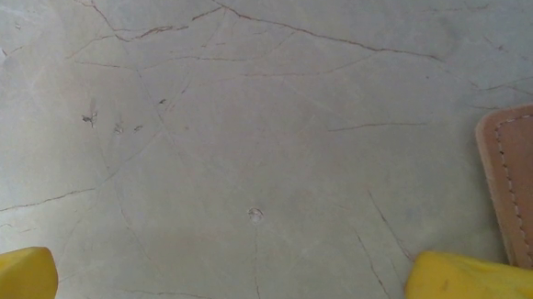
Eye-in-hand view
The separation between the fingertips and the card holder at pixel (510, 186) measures 69mm.
